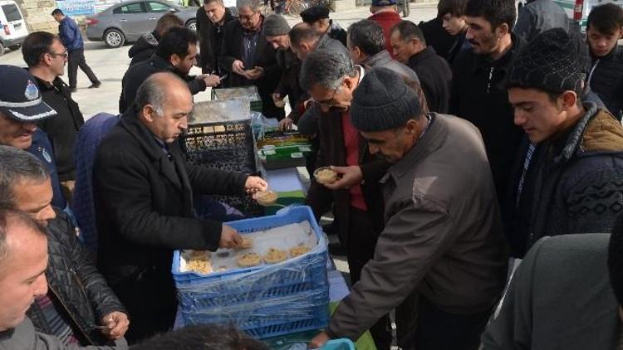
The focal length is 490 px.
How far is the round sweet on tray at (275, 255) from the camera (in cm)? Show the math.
Edge pixels: (263, 257), (288, 255)
Physical size ≈ 10.8 cm
Size in the image = sqrt((288 - 263)^2 + (257 - 255)^2) = 25 px
Depth = focal length * physical size / size in the image = 490 * 10.8 / 25 = 211.7 cm
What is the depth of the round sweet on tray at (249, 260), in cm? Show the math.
Edge pixels: (237, 261), (261, 258)
Physical size ≈ 10.7 cm
Size in the image = sqrt((261 - 237)^2 + (261 - 258)^2) = 24 px
Depth = focal length * physical size / size in the image = 490 * 10.7 / 24 = 218.5 cm
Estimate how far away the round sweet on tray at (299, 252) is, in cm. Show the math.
Edge pixels: (289, 254), (310, 247)
Physical size ≈ 9.6 cm
Size in the image = sqrt((310 - 289)^2 + (254 - 247)^2) = 22 px
Depth = focal length * physical size / size in the image = 490 * 9.6 / 22 = 213.8 cm
